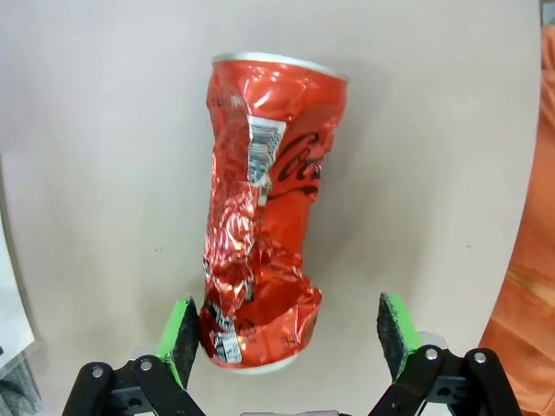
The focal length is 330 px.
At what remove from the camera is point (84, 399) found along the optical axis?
2.84 inches

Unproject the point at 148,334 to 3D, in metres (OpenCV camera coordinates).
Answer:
(-0.073, 0.072, 0.171)

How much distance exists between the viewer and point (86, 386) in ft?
0.254

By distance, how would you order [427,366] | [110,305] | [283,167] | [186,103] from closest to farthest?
[427,366] < [283,167] < [186,103] < [110,305]

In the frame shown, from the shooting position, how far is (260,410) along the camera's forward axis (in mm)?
195

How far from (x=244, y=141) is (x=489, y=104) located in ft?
0.474

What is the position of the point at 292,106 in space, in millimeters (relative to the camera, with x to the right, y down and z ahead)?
(5, -31, 100)

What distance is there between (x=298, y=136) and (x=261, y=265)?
4.9cm

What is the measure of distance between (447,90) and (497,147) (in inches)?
1.90

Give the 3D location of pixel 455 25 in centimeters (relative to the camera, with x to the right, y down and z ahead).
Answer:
(9.5, -9.9, 14.3)

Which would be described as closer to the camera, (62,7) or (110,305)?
(62,7)

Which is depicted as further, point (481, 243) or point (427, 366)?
point (481, 243)

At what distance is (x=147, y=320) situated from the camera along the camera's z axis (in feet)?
0.552

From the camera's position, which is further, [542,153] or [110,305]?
[542,153]

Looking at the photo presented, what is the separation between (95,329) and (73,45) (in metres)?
0.155

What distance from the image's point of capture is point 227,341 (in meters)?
0.122

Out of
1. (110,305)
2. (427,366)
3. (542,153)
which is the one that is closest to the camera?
(427,366)

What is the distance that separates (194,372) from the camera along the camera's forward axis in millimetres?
181

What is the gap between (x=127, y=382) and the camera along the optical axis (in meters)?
0.086

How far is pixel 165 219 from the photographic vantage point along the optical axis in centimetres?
15.5

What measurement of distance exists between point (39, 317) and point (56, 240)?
5.8cm

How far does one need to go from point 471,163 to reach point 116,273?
20.2 cm

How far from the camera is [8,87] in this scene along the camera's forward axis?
0.125 m
